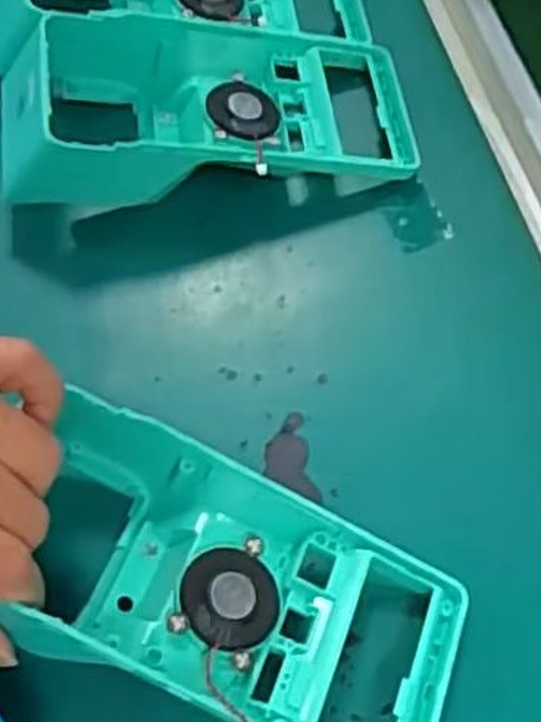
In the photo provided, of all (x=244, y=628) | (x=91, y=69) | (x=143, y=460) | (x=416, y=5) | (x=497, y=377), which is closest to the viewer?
(x=244, y=628)

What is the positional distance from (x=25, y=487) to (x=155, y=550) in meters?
0.065

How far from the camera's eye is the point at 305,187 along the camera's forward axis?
16.71 inches

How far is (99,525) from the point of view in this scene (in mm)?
354

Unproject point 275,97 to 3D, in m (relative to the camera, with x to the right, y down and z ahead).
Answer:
(0.002, -0.126, 0.436)

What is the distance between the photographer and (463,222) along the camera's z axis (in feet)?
1.385

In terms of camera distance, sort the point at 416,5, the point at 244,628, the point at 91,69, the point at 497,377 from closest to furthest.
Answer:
the point at 244,628 < the point at 497,377 < the point at 91,69 < the point at 416,5

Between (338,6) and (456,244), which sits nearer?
(456,244)

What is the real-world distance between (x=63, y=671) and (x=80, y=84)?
271mm

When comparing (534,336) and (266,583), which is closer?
(266,583)

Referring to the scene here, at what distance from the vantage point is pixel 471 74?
47.3 cm

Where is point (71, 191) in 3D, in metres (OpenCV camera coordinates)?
(-0.088, -0.074, 0.398)

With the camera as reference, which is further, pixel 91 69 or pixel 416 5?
pixel 416 5

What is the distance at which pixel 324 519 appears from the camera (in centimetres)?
32.8

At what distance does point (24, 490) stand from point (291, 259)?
0.174 m

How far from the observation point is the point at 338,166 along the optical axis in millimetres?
413

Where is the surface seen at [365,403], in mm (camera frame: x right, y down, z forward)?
(39, 18, 377)

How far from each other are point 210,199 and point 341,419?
0.131 m

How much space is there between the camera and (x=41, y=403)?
301mm

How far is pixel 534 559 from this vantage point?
1.140ft

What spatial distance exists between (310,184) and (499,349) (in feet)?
0.379

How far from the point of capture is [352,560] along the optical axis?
32.6 cm

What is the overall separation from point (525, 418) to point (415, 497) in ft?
0.193
